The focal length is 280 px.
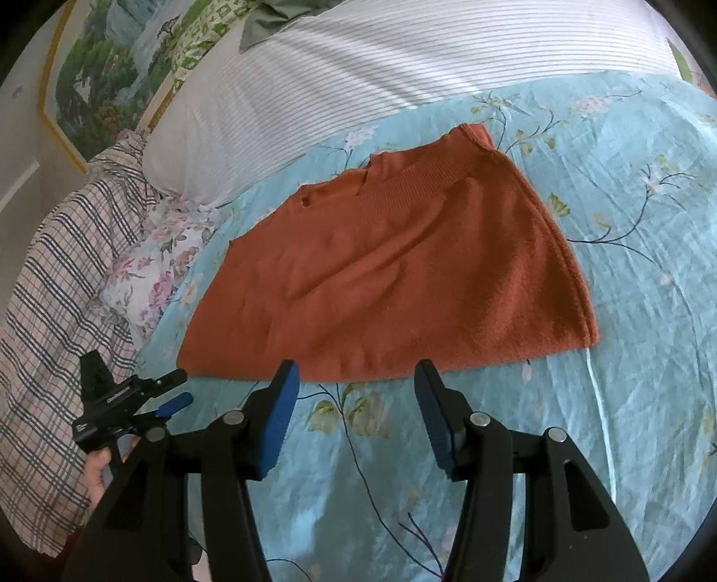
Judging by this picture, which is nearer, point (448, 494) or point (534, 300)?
point (448, 494)

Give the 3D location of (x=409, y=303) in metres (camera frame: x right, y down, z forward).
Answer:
(0.039, 0.006, 0.196)

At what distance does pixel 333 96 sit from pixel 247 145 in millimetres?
227

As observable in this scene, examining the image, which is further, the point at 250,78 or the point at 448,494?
the point at 250,78

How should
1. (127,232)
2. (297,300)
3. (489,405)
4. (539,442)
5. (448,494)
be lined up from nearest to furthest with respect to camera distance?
(539,442), (448,494), (489,405), (297,300), (127,232)

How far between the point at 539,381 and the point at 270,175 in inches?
24.53

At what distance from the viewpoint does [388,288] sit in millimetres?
214

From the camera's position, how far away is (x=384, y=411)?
0.573 feet

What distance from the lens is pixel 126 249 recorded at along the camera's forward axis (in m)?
0.59

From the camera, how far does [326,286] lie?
9.92 inches

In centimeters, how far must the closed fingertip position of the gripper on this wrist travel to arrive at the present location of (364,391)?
7.3

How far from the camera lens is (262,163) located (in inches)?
21.39

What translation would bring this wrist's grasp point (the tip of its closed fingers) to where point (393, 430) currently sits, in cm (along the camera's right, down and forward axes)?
(2.4, 5.1, 3.2)

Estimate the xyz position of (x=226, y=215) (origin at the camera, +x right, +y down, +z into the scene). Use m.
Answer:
(-0.322, -0.198, 0.612)

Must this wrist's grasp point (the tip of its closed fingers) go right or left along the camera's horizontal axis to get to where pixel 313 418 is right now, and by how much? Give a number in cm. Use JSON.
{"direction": "left", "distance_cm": 3.4}

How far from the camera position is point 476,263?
0.18m

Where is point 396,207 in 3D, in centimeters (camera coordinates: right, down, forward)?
(4.6, -9.7, 29.4)

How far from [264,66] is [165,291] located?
56.9 centimetres

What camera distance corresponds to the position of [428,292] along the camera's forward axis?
0.627ft

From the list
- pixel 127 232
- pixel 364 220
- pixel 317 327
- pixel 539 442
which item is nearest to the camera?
pixel 539 442

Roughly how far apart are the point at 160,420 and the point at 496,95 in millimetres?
677

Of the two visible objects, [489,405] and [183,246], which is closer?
[489,405]

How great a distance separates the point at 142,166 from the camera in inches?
23.96

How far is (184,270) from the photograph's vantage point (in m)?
0.60

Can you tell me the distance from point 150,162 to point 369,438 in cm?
88.5

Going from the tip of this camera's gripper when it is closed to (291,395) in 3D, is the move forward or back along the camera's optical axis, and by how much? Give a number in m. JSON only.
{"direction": "back", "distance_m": 0.028}

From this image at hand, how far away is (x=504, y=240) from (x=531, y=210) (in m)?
0.03
